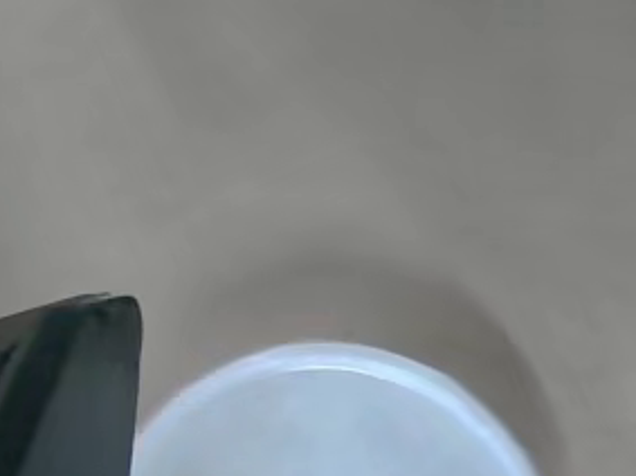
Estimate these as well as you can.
The scene depth at the point at (416, 133) is 12.6 centimeters.
By my estimate, the point at (437, 88) is 12.6 centimeters from the camera.
Measured point to point, the point at (416, 133) and the point at (457, 432) are 4.2 centimeters apart.
Relative to the camera, the point at (457, 432) sits at a depth of 11.9 centimeters.
